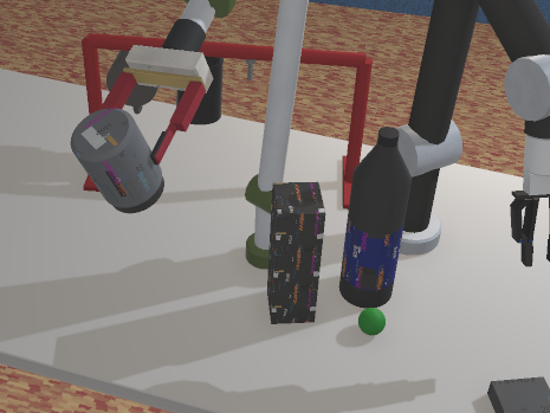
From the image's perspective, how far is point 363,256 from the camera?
1.281 m

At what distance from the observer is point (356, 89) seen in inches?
57.67

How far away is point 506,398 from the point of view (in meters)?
1.178

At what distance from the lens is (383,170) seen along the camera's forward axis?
1195mm

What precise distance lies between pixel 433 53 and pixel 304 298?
419 millimetres

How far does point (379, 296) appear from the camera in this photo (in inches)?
52.47

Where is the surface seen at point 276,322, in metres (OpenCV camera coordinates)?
(0.002, 0.181, 1.308)

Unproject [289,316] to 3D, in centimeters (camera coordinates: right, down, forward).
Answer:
(2.2, 17.1, 130.2)

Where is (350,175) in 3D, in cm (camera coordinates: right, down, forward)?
(14.4, -5.8, 157.7)

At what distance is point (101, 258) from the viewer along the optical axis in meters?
1.412

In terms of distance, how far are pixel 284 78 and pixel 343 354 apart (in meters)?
0.424

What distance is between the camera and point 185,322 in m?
1.306

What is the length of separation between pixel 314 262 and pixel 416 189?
260mm

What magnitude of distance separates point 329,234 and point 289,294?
0.790 ft

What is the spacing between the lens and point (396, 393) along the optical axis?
1.213 metres

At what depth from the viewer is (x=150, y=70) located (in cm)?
109.2
